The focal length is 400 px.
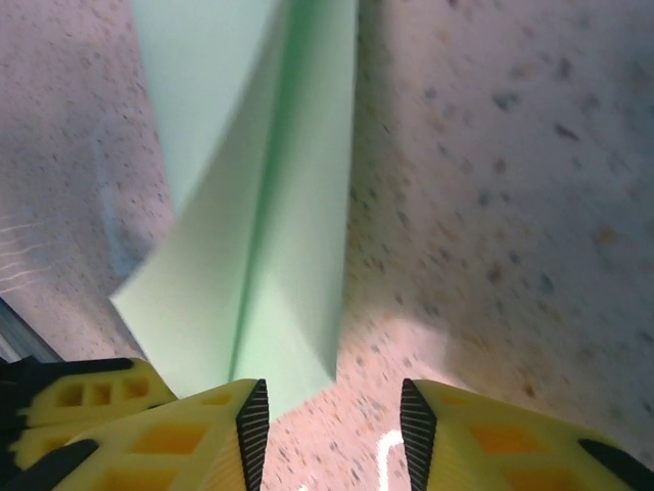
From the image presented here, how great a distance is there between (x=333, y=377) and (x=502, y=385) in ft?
0.17

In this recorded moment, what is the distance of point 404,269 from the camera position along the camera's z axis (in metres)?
0.10

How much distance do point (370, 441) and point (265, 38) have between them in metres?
0.12

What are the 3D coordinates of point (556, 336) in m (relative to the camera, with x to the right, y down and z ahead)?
(0.046, 0.017, 0.080)

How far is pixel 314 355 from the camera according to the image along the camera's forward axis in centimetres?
12.4

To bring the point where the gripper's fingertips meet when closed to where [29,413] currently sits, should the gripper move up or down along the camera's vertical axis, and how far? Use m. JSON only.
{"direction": "down", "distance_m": 0.024}

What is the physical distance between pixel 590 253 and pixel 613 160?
0.055 ft

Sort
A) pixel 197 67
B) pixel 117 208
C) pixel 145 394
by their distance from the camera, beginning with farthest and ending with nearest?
pixel 117 208
pixel 145 394
pixel 197 67

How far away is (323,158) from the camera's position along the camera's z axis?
0.326 feet

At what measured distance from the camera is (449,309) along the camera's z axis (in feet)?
0.31

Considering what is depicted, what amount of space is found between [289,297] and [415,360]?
0.133 ft

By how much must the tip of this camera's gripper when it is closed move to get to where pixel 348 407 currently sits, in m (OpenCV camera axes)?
(0.005, 0.016, 0.034)

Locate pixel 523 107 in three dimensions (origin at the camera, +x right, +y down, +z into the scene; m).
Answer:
(0.035, -0.025, 0.071)

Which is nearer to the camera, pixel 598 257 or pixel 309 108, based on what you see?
pixel 598 257

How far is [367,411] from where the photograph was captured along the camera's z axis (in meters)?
0.12

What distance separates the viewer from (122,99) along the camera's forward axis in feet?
0.52

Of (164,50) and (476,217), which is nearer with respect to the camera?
(476,217)

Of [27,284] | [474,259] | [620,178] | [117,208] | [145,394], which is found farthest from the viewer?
[27,284]

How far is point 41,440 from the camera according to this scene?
13.5 cm

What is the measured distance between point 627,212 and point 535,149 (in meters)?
0.02

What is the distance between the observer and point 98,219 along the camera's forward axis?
0.687ft

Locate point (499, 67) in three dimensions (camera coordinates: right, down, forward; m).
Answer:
(0.031, -0.033, 0.072)

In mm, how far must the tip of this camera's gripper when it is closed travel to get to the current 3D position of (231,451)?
33

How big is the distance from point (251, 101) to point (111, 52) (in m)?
0.09

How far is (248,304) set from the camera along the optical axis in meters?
0.14

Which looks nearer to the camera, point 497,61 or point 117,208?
point 497,61

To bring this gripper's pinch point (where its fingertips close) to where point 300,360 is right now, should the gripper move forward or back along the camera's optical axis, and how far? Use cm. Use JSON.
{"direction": "forward", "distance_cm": 3.4}
